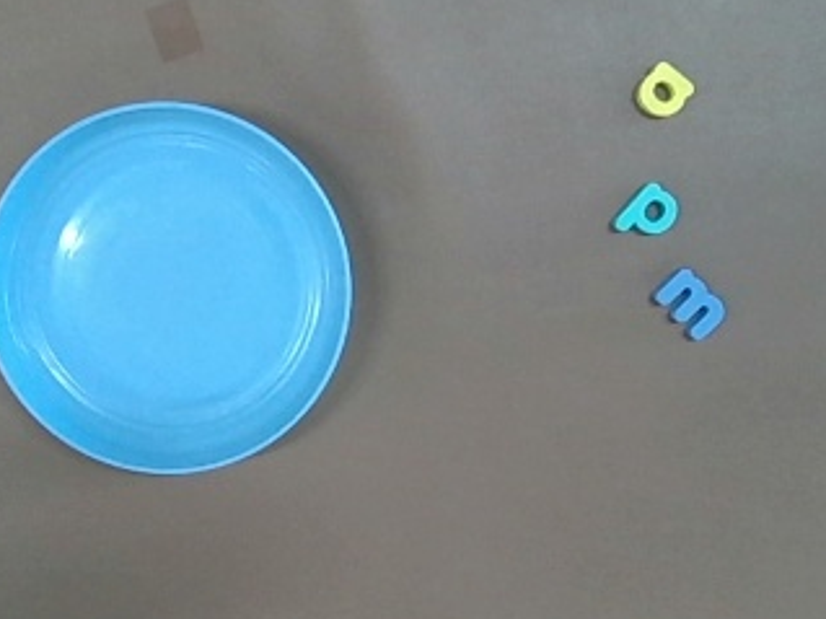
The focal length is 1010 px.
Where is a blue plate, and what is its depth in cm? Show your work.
Position in the image: (167, 286)
Endpoints: (33, 155), (299, 420)
Size in the image = sqrt((299 - 33)^2 + (420 - 155)^2) = 375 px
Real size: about 19.9 cm
Depth = focal length * real size / size in the image = 1010 * 19.9 / 375 = 53.6 cm
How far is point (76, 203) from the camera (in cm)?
54.1
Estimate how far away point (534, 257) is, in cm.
55.0
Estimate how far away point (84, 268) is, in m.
0.548
